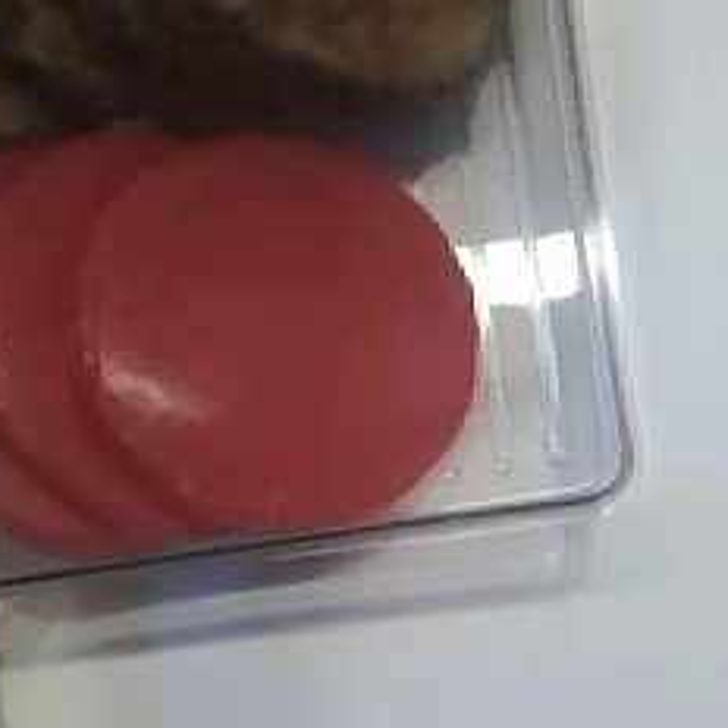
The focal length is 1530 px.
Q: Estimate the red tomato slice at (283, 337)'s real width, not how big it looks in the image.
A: 78mm.
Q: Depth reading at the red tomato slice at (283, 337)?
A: 293mm.
